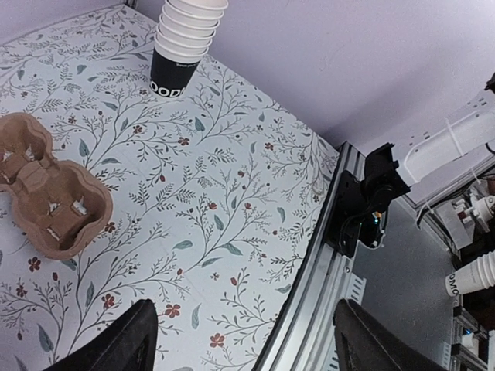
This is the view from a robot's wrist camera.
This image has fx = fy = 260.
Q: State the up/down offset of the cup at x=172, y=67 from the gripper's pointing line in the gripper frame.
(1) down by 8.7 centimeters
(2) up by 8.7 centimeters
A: 2
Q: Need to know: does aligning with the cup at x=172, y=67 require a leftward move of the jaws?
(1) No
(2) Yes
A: 2
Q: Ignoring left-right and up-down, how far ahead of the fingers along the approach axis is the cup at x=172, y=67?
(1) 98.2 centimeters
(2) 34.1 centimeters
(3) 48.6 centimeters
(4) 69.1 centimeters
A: 2
